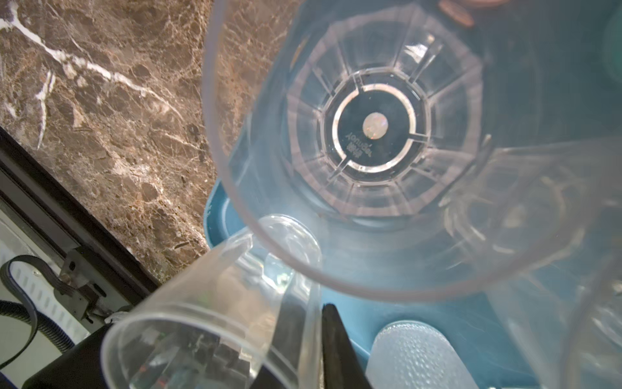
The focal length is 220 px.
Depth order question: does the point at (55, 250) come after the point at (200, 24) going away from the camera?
yep
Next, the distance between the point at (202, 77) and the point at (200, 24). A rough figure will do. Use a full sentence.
The segment joining the point at (202, 77) and the point at (200, 24) has a length of 31 mm.
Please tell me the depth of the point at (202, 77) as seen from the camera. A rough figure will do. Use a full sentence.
As far as I can tell, the point at (202, 77) is 152 mm from the camera.
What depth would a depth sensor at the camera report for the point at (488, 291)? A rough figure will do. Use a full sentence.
The image puts the point at (488, 291) at a depth of 131 mm.
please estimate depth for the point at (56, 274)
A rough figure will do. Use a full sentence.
The estimated depth of the point at (56, 274) from the camera is 206 mm.
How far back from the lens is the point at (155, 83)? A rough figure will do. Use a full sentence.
The z-distance from the camera to the point at (155, 83) is 161 mm.
